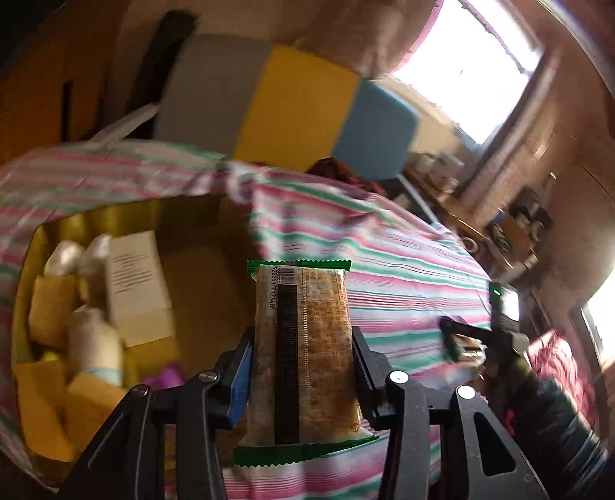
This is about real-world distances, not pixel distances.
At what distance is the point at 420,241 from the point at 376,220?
6.71 inches

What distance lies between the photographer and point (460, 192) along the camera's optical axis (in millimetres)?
1400

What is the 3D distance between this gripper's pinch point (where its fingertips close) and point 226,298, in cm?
14.6

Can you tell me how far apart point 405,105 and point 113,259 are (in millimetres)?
1190

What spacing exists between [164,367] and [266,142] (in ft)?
2.865

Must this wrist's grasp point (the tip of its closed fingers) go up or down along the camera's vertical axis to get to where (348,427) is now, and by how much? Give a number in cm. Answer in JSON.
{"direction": "down", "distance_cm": 3.1}

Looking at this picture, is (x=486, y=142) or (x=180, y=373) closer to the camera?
(x=180, y=373)

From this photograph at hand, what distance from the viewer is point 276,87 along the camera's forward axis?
69.9 cm

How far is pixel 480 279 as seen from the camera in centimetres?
65.0

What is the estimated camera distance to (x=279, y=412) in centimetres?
8.4

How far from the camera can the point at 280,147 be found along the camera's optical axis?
848 millimetres

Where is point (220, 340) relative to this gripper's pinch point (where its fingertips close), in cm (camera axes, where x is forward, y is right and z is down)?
(8.6, -8.0, 3.6)

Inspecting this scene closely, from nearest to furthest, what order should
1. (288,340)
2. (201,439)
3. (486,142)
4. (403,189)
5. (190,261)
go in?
(201,439)
(288,340)
(190,261)
(403,189)
(486,142)

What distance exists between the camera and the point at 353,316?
307 millimetres

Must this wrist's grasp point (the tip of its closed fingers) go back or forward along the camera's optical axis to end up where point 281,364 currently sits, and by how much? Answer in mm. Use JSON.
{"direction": "back", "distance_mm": 34}

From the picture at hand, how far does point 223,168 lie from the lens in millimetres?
407

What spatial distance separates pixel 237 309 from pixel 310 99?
86.7cm

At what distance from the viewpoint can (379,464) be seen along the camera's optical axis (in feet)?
0.579

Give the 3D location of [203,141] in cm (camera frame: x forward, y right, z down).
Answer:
(77.4, -38.9, -50.1)

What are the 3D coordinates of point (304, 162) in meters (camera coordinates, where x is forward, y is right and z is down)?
(0.903, 0.010, -0.436)

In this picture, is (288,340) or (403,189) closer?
(288,340)

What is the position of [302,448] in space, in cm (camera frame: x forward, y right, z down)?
(7.7, 0.0, 7.3)

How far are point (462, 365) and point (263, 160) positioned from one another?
0.926 metres

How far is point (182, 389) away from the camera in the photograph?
68mm

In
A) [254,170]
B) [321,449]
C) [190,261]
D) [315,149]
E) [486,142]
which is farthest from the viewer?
[486,142]

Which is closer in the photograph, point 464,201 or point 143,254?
point 143,254

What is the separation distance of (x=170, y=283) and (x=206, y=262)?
54 millimetres
